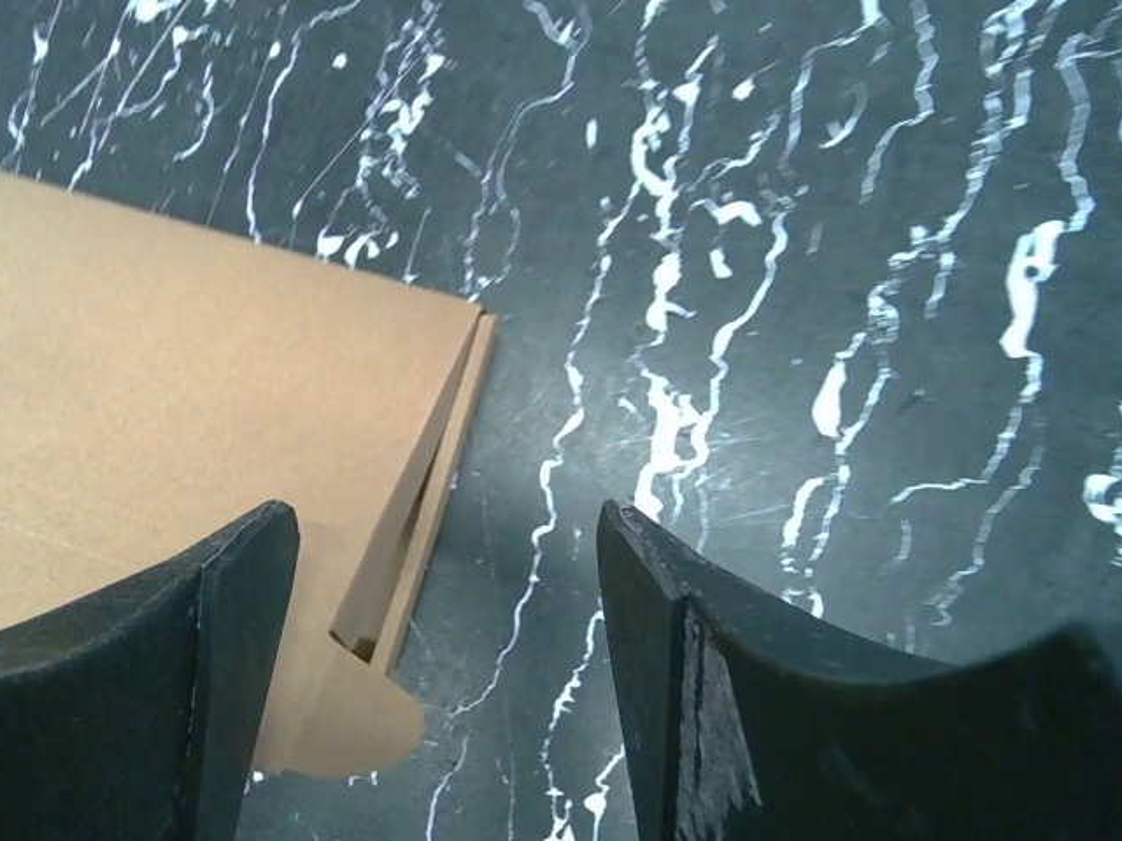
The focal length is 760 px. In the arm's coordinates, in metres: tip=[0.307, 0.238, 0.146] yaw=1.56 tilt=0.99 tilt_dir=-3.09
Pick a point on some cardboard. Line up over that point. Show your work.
Cardboard: at (49, 375)
Spot straight below the gripper: (489, 516)
Gap right in the picture ≈ -0.116 m
Gap up in the picture ≈ 0.039 m
Picture right, in the arm's axes = (cos(yaw), sin(yaw)) = (cos(1.56), sin(1.56)) = (0.011, 1.000)
Picture up, in the arm's axes = (-sin(yaw), cos(yaw)) = (-1.000, 0.011)
Move = gap right × picture right + gap up × picture up = -0.116 × (0.011, 1.000) + 0.039 × (-1.000, 0.011) = (-0.040, -0.116) m
Target = tip + move = (0.307, 0.238) + (-0.040, -0.116) = (0.267, 0.122) m
Distance to move = √((-0.040)² + (-0.116)²) = 0.123 m
Already lined up (within 0.02 m)? 0.123 ≥ 0.02, so no
